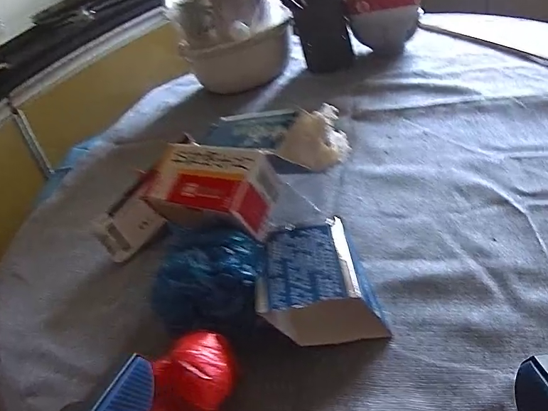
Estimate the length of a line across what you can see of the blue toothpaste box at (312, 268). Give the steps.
Physical size ≈ 7.3 cm
Opposite edges: (303, 226), (328, 344)
Apparent size = √((328 - 303)² + (344 - 226)²) = 121 px
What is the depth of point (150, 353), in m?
0.271
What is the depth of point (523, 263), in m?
0.267
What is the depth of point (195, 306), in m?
0.240
